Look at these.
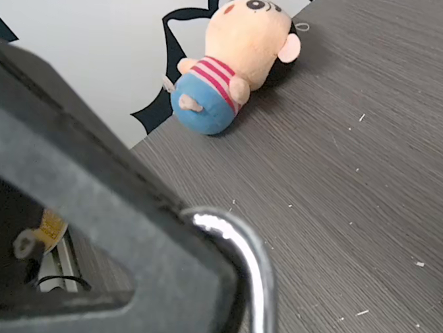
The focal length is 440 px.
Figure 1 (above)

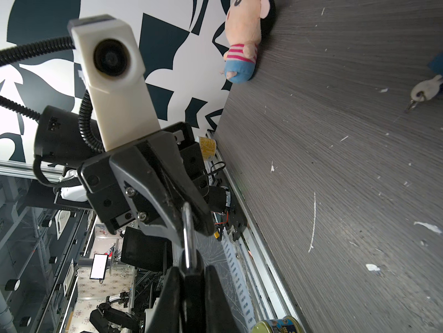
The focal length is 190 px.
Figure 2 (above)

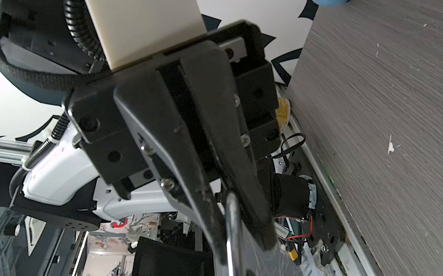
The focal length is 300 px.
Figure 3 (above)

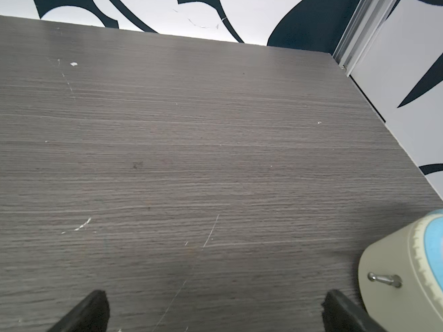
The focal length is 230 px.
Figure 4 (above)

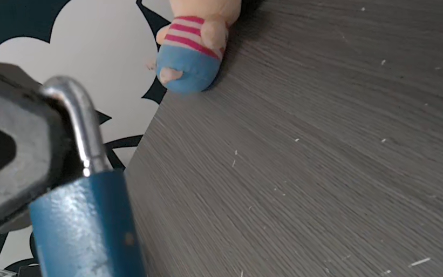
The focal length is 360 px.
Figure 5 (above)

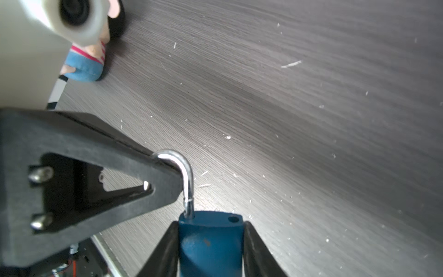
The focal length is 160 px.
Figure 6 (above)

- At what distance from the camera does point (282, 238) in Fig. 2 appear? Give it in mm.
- 329 millimeters
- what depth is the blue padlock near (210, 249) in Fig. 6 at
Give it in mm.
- 79 millimeters
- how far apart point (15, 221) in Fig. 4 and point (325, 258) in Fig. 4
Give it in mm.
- 226 millimeters
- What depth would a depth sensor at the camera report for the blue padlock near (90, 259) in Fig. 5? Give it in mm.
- 74 millimeters
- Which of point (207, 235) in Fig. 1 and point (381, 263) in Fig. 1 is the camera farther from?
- point (381, 263) in Fig. 1
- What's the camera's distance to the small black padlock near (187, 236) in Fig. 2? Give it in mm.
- 83 millimeters
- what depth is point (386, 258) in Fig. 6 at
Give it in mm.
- 146 millimeters
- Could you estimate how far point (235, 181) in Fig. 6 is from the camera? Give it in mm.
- 204 millimeters
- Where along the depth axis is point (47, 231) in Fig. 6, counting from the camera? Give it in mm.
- 72 millimeters
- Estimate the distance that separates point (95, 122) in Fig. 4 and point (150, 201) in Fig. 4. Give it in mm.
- 108 millimeters
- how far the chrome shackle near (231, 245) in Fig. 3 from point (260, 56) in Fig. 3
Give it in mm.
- 100 millimeters
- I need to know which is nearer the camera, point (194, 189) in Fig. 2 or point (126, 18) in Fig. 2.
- point (194, 189) in Fig. 2
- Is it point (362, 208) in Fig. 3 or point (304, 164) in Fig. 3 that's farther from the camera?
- point (304, 164) in Fig. 3
